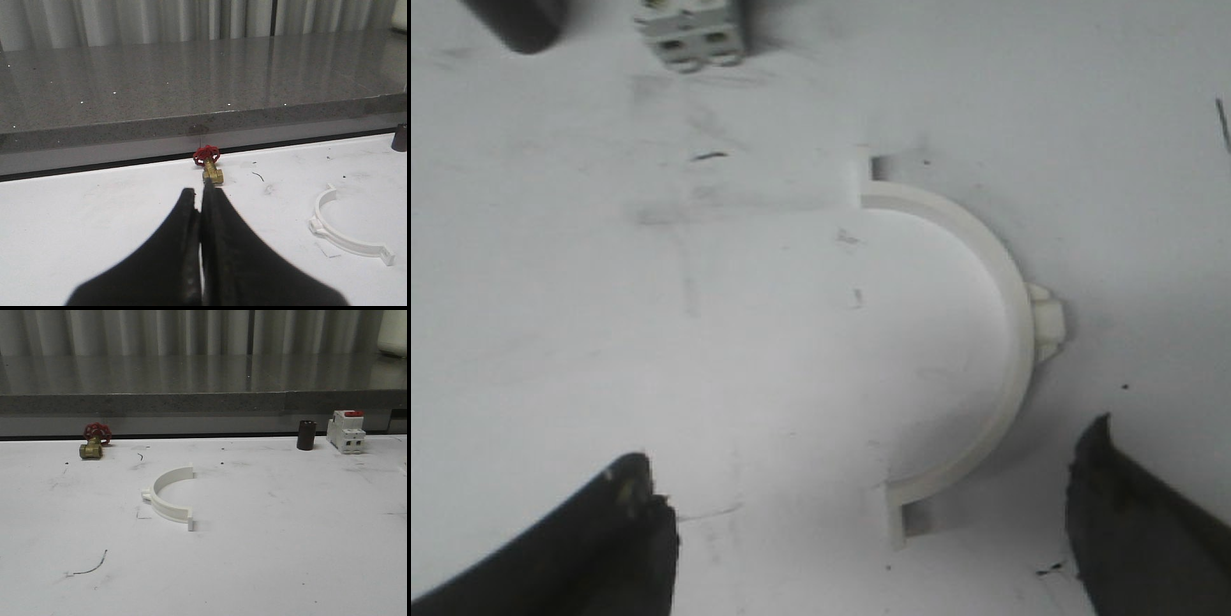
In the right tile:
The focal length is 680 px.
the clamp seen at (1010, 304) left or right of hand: right
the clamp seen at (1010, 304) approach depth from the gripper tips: 15.8 centimetres
